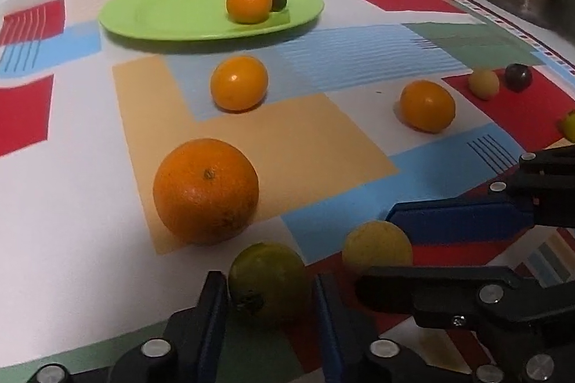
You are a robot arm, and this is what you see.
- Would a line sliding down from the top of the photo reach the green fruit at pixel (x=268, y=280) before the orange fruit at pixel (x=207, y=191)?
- No.
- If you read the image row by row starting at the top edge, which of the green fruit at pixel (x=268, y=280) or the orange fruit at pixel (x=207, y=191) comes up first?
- The orange fruit.
